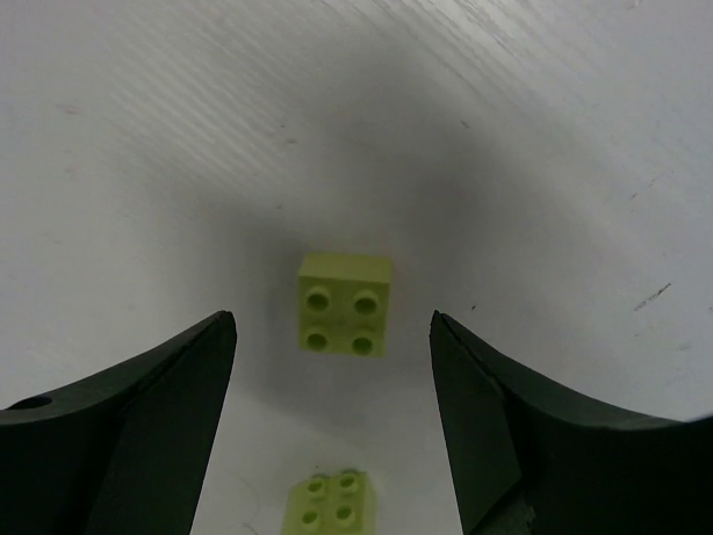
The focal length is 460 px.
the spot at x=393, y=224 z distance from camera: 6.4 inches
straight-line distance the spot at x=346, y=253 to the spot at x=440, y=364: 2.2 inches
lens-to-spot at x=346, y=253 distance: 6.6 inches
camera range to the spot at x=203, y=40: 5.5 inches
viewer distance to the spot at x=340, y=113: 5.8 inches
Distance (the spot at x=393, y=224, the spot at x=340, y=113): 1.7 inches
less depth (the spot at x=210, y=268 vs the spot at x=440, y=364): The spot at x=440, y=364
